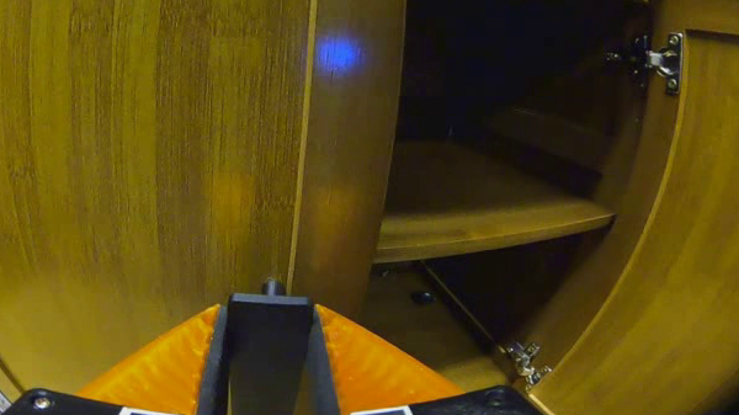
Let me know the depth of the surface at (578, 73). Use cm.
33.9 cm
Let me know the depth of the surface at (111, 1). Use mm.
104 mm
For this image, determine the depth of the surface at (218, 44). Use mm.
125 mm
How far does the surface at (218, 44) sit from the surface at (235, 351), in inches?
5.2 in
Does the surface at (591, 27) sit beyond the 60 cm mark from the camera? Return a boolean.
false
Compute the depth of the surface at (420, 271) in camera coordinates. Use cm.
68.5 cm
